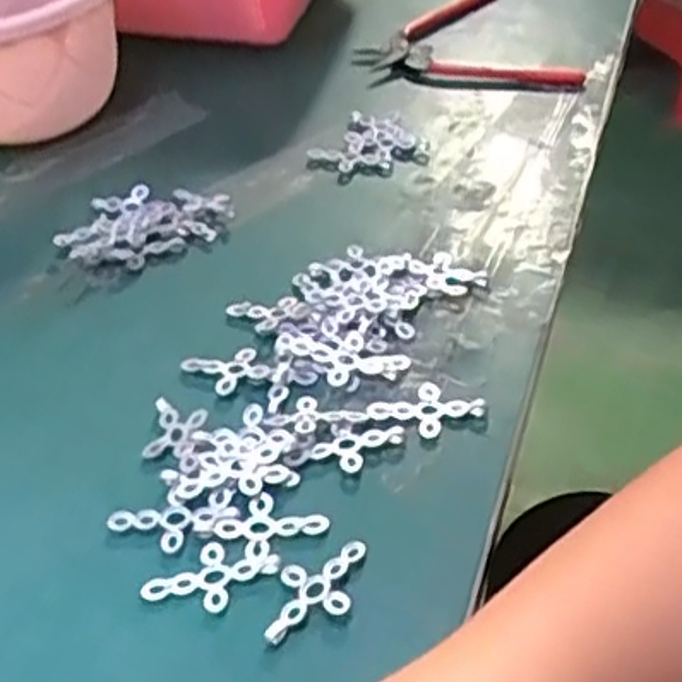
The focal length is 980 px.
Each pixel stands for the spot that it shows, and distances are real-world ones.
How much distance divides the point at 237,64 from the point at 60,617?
0.407 meters

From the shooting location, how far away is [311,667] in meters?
0.334

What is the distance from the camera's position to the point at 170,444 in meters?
0.406

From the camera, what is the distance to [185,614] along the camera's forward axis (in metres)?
0.350

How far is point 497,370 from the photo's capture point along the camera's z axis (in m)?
0.432

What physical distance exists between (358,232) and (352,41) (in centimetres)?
20.9

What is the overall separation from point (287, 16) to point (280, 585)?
410 millimetres

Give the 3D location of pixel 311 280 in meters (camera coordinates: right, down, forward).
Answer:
(-0.014, -0.029, 0.478)

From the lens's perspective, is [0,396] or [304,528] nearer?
[304,528]

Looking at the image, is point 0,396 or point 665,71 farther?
point 665,71

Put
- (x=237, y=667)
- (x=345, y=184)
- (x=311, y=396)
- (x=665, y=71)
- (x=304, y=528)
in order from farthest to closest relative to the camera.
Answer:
(x=665, y=71), (x=345, y=184), (x=311, y=396), (x=304, y=528), (x=237, y=667)

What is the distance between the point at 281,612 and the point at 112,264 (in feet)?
0.743

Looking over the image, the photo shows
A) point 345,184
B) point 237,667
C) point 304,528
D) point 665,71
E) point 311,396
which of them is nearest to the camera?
point 237,667

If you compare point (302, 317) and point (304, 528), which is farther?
point (302, 317)

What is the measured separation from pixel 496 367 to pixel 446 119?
209 mm

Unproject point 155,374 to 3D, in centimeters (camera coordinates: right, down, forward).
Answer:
(-8.3, 1.5, 44.7)

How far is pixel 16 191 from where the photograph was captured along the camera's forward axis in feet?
1.840

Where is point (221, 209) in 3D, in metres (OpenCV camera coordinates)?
(-0.062, -0.069, 0.527)

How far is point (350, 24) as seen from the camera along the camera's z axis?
0.684 meters

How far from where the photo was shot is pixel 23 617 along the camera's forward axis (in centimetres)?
35.6

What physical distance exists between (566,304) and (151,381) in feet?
3.834

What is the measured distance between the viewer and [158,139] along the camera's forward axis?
1.939 feet

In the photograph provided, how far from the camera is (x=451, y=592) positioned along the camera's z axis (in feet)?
1.161
